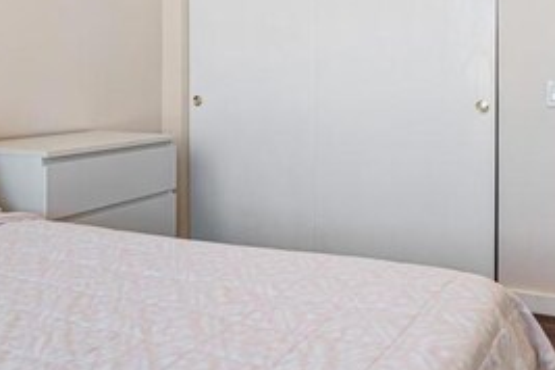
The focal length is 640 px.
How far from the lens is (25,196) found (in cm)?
240

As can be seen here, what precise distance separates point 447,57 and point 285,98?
90cm

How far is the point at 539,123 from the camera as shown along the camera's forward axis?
278 centimetres

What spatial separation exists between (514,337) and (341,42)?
82.2 inches

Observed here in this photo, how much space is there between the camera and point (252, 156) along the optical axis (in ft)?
11.6

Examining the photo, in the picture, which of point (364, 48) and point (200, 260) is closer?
point (200, 260)

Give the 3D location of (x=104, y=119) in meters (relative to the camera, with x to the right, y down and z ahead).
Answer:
(-0.88, -0.35, 3.30)

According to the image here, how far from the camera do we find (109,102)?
3.31 m

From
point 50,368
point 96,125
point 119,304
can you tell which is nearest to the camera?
point 50,368

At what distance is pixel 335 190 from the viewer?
3.30m

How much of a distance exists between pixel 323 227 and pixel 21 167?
5.09 feet

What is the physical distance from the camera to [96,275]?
1.49 m

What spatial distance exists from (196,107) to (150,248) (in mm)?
2058

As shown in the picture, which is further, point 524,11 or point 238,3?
point 238,3

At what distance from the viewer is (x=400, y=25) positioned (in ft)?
9.83

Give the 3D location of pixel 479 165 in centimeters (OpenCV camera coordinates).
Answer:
(93, -10, 293)

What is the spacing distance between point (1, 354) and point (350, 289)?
644 millimetres

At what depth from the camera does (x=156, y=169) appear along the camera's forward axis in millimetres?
2955

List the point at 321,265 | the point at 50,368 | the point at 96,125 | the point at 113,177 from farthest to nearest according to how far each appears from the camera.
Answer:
the point at 96,125
the point at 113,177
the point at 321,265
the point at 50,368

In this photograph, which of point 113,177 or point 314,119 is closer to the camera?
point 113,177

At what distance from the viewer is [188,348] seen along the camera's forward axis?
3.56ft

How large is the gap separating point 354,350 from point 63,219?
1701mm

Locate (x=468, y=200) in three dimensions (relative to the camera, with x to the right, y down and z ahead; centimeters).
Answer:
(89, 6, 298)
